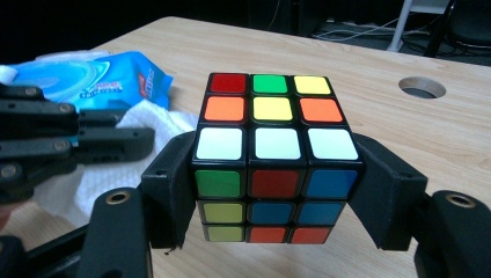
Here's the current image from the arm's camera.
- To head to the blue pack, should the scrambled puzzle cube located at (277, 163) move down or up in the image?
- Up.
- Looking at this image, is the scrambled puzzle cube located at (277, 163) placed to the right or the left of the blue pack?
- Right.
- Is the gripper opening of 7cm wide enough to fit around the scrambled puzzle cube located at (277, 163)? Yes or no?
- Yes.
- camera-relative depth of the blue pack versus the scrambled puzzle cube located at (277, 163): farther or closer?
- Farther.
